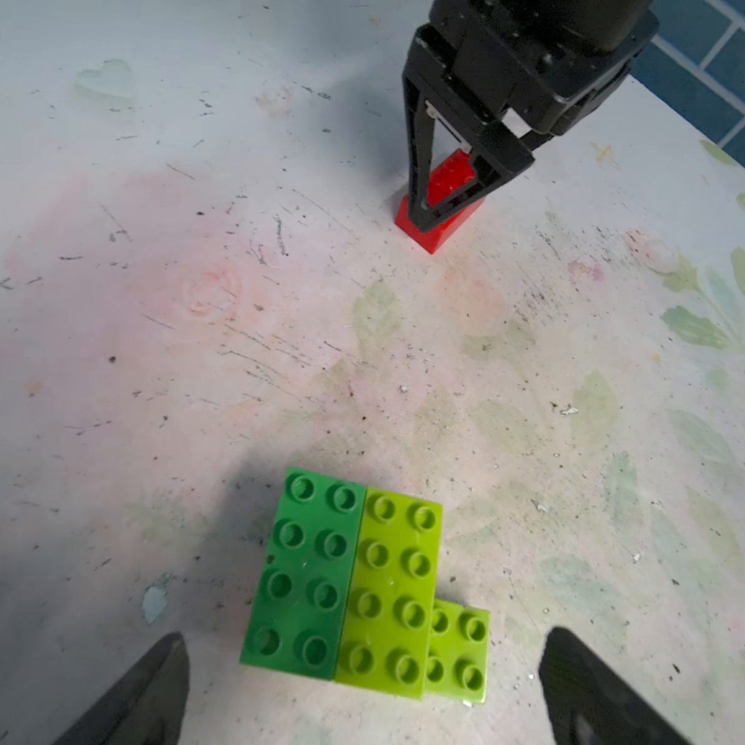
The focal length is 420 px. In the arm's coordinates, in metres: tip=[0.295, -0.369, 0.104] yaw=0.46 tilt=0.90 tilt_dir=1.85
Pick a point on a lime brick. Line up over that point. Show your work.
Lime brick: at (389, 606)
Where the gripper would land: (332, 622)
Offset right in the picture ≈ 0.020 m
Offset up in the picture ≈ 0.005 m
Picture right, in the arm's axes = (cos(yaw), sin(yaw)) = (cos(0.46), sin(0.46)) = (0.896, 0.444)
Picture up, in the arm's axes = (-sin(yaw), cos(yaw)) = (-0.444, 0.896)
Move = offset right × picture right + offset up × picture up = 0.020 × (0.896, 0.444) + 0.005 × (-0.444, 0.896) = (0.016, 0.013) m
New position = tip + move = (0.295, -0.369) + (0.016, 0.013) = (0.311, -0.356) m
Distance to move = √(0.016² + 0.013²) = 0.021 m
Lined up already (within 0.02 m)? 0.021 ≥ 0.02, so no
